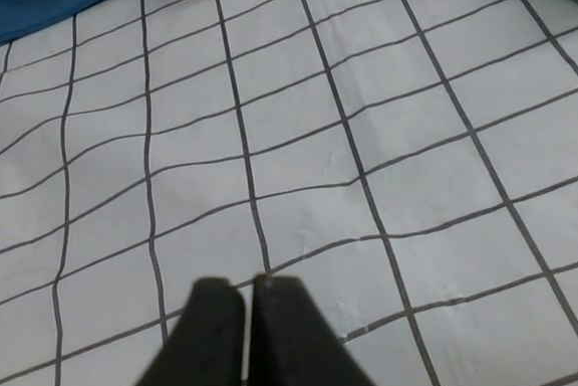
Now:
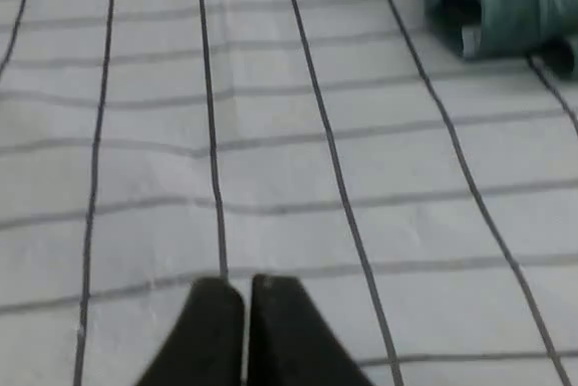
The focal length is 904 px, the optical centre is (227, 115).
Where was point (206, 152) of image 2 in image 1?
[356, 180]
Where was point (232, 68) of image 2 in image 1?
[356, 79]
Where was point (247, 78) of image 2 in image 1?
[373, 87]
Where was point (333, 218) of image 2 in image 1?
[499, 221]
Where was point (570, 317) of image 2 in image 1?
out of view
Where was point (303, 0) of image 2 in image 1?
out of view
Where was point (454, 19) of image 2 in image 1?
out of view
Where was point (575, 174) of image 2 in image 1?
out of view
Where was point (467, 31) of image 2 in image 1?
out of view
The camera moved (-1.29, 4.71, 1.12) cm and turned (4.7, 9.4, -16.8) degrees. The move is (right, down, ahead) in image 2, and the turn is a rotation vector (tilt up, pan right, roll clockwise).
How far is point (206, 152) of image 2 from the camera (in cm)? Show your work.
Same point in image 1: (356, 180)
Lens distortion: small
Without the rotation = (356, 180) rotated by (-4.7, -9.4, 16.8) degrees = (174, 267)
Disparity in y = 267 − 152 = 115 px
Pixels from centre = 267 − 115 = 152 px
Depth = (focal length × move down − pixels from centre × move ahead) / disparity = (904 × 4.71 − 152 × 1.12) / 115 = (4257.84 − 170.24) / 115 = 4087.6 / 115 = 35.5 cm
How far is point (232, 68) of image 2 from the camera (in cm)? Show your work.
Same point in image 1: (356, 79)
Lens distortion: small
Without the rotation = (356, 79) rotated by (-4.7, -9.4, 16.8) degrees = (203, 169)
Disparity in y = 169 − 68 = 101 px
Pixels from centre = 169 − 115 = 54 px
Depth = (focal length × move down − pixels from centre × move ahead) / disparity = (904 × 4.71 − 54 × 1.12) / 101 = (4257.84 − 60.48) / 101 = 4197.36 / 101 = 41.6 cm
